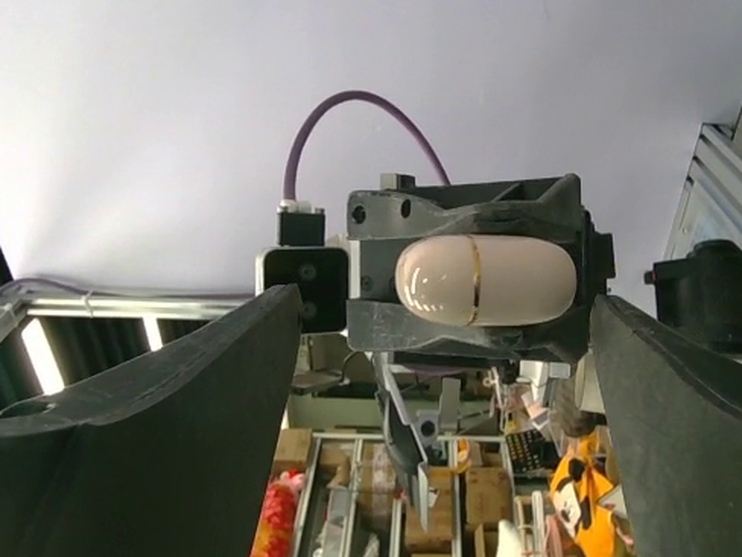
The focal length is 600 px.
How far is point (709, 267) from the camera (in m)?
0.457
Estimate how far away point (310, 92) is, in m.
0.699
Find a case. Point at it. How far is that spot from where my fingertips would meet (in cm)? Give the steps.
Where the fingertips would meet: pixel (444, 301), depth ≈ 14.9 cm
Case: pixel (491, 279), depth ≈ 15.4 cm
Ahead = object depth - fingertip depth = 15.4 - 14.9 = 0.5 cm
Right of the fingertips ≈ 1.2 cm
Down from the fingertips ≈ -0.5 cm
Distance = √(ahead² + right² + down²) = √(0.5² + 1.2² + (-0.5)²) = 1.4 cm
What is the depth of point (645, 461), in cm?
10.5
